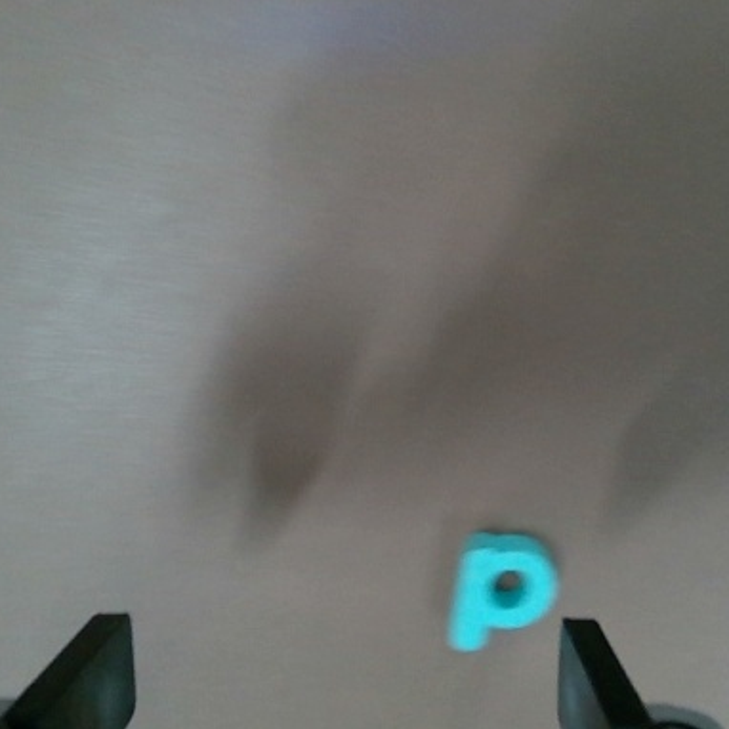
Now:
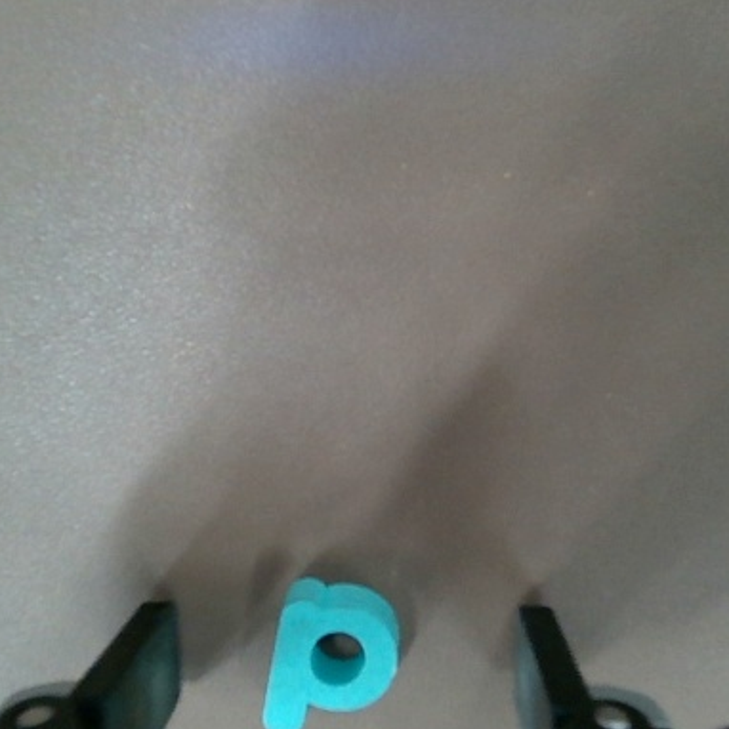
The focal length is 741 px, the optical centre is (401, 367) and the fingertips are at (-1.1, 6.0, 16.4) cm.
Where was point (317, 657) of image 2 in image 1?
[492, 590]
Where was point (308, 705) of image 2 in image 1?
[487, 626]
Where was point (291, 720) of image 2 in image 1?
[473, 638]
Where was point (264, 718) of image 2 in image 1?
[449, 639]
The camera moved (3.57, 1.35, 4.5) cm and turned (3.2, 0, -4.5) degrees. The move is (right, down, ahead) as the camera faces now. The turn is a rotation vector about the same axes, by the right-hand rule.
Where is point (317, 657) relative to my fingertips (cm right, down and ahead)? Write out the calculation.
Match in image 1: (492, 590)
Lens distortion: small
Without the rotation = (492, 590) rotated by (-3.2, 0, 4.5) degrees = (474, 643)
Disparity in x = 474 - 317 = 157 px
Pixels from centre = 474 - 401 = 73 px
Depth = (focal length × move right - pixels from centre × move ahead) / disparity = (741 × 3.57 - 73 × 4.5) / 157 = (2645.37 - 328.5) / 157 = 2316.87 / 157 = 14.8 cm
Right of the camera = (x - centre x) × depth / focal length = (317 - 401) × 14.8 / 741 = -1.7 cm
Down from the camera = (y - centre y) × depth / focal length = (657 - 367) × 14.8 / 741 = 5.8 cm
From the fingertips = (right, down, depth) - fingertips = (-1.7, 5.8, 14.8) - (-1.1, 6.0, 16.4) = (-0.6, -0.2, -1.6) cm
Is that point where the fingertips would close? yes
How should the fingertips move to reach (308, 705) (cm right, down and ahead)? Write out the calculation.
Match in image 1: (487, 626)
Lens distortion: small
Without the rotation = (487, 626) rotated by (-3.2, 0, 4.5) degrees = (466, 680)
Disparity in x = 466 - 308 = 158 px
Pixels from centre = 466 - 401 = 65 px
Depth = (focal length × move right - pixels from centre × move ahead) / disparity = (741 × 3.57 - 65 × 4.5) / 158 = (2645.37 - 292.5) / 158 = 2352.87 / 158 = 14.9 cm
Right of the camera = (x - centre x) × depth / focal length = (308 - 401) × 14.9 / 741 = -1.9 cm
Down from the camera = (y - centre y) × depth / focal length = (705 - 367) × 14.9 / 741 = 6.8 cm
From the fingertips = (right, down, depth) - fingertips = (-1.9, 6.8, 14.9) - (-1.1, 6.0, 16.4) = (-0.8, 0.8, -1.5) cm
Is that point where the fingertips would close? yes
